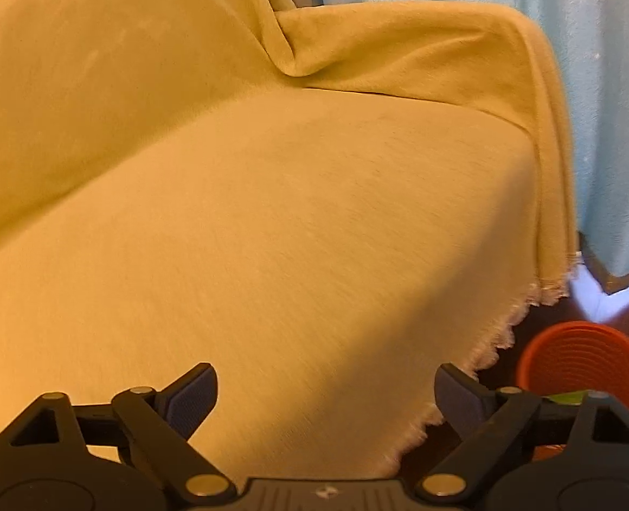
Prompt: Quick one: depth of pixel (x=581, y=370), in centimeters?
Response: about 47.6 cm

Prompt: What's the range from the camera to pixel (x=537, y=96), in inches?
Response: about 18.2 in

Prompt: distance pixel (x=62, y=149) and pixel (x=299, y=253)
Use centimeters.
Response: about 49.3 cm

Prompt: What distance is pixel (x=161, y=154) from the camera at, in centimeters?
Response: about 58.0 cm

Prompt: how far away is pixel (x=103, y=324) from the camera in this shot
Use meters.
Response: about 0.280 m

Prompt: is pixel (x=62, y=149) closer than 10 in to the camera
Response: no

